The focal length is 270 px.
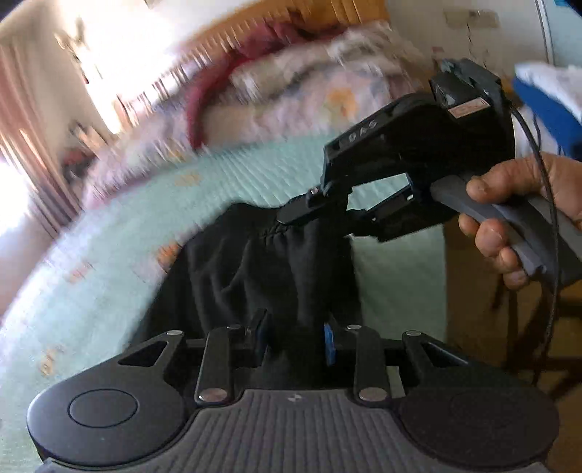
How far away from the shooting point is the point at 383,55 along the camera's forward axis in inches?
19.31

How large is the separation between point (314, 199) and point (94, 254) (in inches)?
28.13

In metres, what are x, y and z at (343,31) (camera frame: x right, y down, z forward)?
(0.142, -0.639, 0.591)

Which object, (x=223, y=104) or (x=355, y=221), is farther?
(x=223, y=104)

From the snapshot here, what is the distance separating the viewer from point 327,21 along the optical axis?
656 mm

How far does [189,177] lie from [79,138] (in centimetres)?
200.2

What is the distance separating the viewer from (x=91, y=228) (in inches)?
34.41

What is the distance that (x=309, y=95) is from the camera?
0.562 metres

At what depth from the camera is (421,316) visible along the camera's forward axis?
0.204 m

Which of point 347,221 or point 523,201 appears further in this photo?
point 347,221

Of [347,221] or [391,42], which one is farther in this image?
[391,42]

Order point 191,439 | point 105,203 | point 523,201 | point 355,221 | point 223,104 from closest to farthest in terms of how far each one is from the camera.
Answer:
point 191,439, point 523,201, point 355,221, point 223,104, point 105,203

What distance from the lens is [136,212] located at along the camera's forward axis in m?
0.695

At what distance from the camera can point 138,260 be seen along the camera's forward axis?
18.05 inches

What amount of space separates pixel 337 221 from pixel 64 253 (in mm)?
1185

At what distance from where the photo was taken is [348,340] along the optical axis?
92mm

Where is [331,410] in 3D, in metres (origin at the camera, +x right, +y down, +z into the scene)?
(0.009, 0.039, 0.057)

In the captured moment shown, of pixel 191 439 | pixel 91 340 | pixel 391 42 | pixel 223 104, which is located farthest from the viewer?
pixel 223 104

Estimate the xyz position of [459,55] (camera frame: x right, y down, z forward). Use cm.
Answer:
(68.4, -81.0, 74.7)

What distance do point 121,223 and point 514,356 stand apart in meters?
1.000

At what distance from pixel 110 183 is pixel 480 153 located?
54.90 inches

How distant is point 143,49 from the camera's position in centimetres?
114.0

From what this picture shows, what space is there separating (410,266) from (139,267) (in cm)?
43.7
